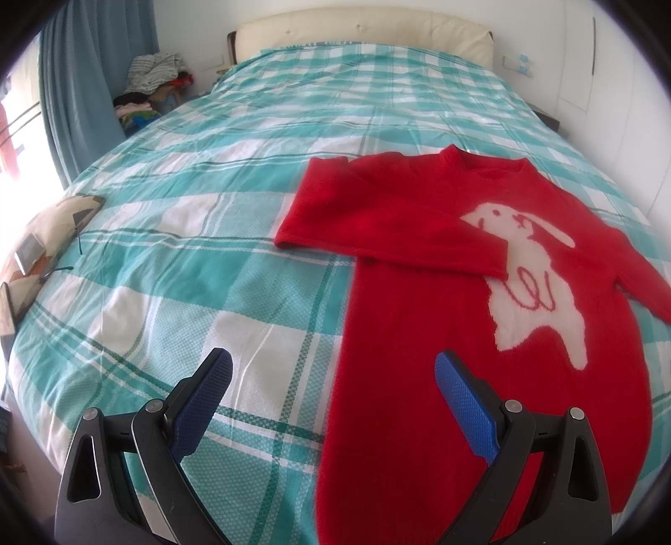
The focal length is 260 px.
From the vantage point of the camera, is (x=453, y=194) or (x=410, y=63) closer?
(x=453, y=194)

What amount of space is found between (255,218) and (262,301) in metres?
0.116

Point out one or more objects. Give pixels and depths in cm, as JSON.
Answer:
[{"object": "small red sweater", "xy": [423, 318], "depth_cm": 18.1}]

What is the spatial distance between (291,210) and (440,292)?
16.6 cm

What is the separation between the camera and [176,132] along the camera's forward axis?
584mm

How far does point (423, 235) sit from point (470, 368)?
13.1cm

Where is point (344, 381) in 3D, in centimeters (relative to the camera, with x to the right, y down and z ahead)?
(0.8, 6.5, 15.5)

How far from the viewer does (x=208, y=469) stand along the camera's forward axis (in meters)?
0.118

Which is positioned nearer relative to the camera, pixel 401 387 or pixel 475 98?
pixel 401 387

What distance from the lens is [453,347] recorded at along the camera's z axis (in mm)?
163

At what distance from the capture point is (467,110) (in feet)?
1.881

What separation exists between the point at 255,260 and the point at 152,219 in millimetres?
205

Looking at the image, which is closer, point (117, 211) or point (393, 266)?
point (393, 266)

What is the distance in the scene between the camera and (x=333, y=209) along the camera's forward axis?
25.6cm

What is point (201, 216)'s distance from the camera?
29.1cm

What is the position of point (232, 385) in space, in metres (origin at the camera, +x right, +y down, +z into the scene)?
(-0.069, 0.073, 0.159)

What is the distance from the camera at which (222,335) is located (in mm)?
185

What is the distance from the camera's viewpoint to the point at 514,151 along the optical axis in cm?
37.7
